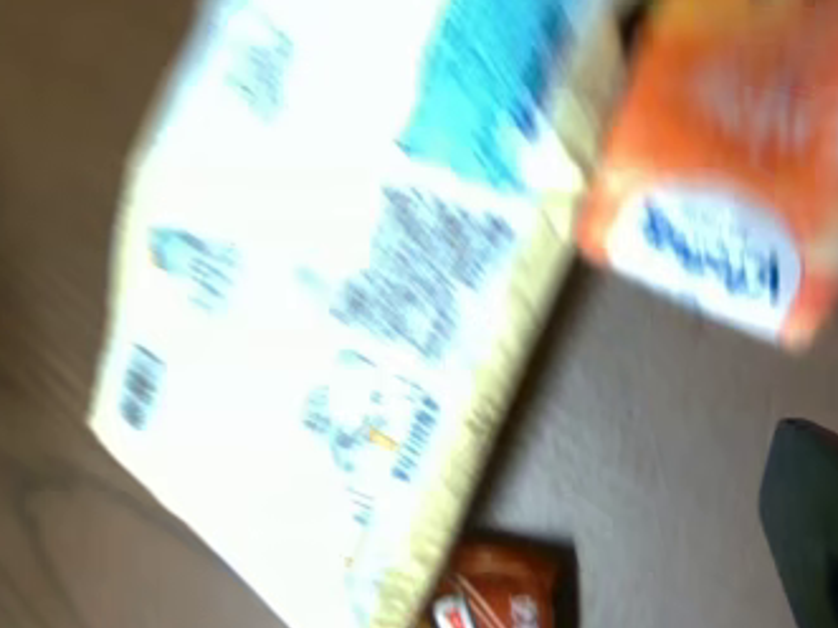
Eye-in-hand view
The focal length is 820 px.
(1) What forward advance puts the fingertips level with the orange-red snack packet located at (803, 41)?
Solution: 3 inches
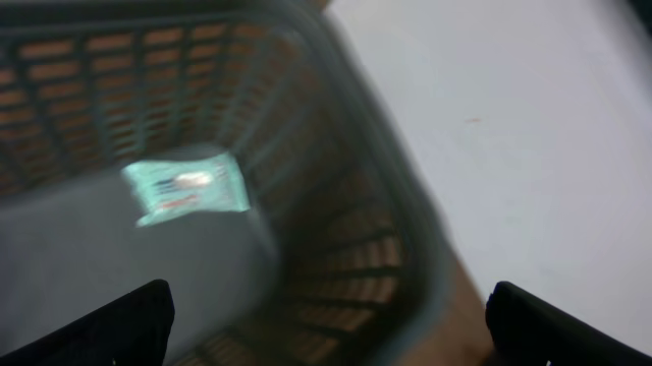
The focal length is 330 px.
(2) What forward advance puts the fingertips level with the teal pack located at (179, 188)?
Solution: 11 inches
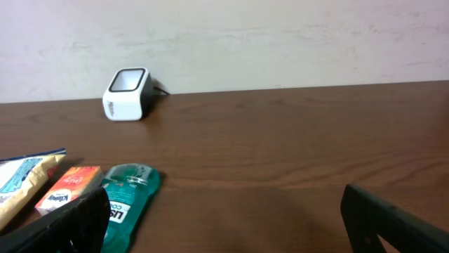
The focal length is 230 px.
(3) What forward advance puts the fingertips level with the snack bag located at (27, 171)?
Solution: 8 inches
